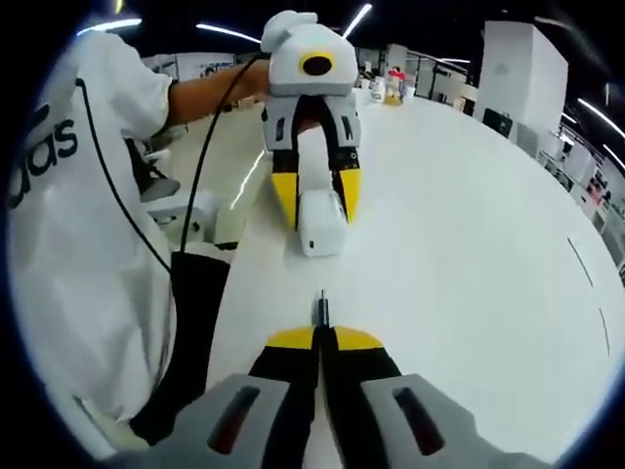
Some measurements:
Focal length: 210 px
> Hey, how wide's the white charger at column 322, row 224?
Something like 3.5 cm.
> Length of the white charger at column 322, row 224?
around 5.4 cm
> Work out how far the white charger at column 322, row 224 is from the camera's viewpoint.
I'd estimate 14.7 cm.
